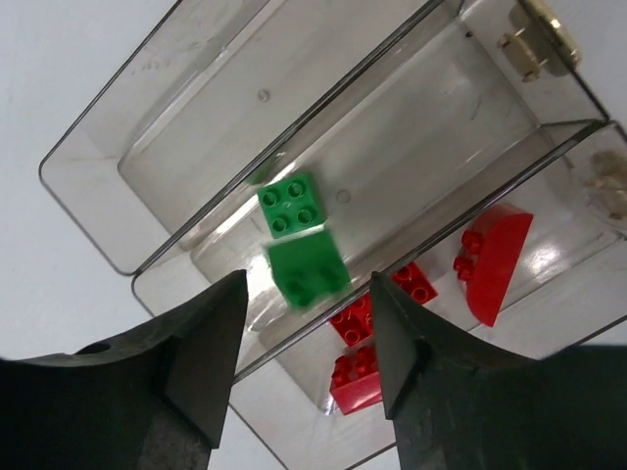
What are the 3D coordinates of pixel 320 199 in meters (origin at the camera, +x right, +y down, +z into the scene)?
(-0.001, -0.020, 0.239)

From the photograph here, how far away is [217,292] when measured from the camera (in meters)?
0.12

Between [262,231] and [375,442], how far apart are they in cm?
16.8

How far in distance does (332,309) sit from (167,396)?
0.12 metres

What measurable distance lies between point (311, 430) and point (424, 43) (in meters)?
0.26

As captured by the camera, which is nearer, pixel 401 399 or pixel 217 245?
pixel 401 399

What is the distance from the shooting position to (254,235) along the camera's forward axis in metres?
0.25

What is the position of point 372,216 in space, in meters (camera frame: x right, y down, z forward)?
(0.031, -0.009, 0.235)

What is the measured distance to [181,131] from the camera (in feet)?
0.81

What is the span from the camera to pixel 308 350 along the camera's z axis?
0.856 feet

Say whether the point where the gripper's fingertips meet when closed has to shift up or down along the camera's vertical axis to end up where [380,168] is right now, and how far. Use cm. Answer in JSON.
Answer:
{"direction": "up", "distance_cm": 5.7}

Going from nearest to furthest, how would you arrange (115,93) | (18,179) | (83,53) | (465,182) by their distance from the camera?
(115,93), (465,182), (83,53), (18,179)

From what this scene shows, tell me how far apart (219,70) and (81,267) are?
0.583ft

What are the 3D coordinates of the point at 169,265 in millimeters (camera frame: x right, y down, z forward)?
(-99, 22, 250)

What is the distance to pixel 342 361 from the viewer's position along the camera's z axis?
0.797ft

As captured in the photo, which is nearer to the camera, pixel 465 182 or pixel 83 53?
pixel 465 182

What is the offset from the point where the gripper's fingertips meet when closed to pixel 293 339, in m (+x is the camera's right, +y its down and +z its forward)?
(-0.009, 0.037, 0.051)

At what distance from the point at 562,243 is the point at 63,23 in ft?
1.11

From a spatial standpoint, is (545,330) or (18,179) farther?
(18,179)

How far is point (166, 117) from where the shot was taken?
0.806 feet

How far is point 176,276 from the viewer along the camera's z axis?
9.89 inches

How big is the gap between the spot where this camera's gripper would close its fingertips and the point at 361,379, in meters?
0.10

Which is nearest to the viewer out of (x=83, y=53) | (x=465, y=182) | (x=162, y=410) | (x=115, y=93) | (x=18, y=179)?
(x=162, y=410)

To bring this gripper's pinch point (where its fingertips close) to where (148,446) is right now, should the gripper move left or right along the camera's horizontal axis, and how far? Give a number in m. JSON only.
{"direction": "left", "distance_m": 0.027}

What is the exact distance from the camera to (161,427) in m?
0.07

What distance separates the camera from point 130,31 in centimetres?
23.9

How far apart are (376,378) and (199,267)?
0.14 meters
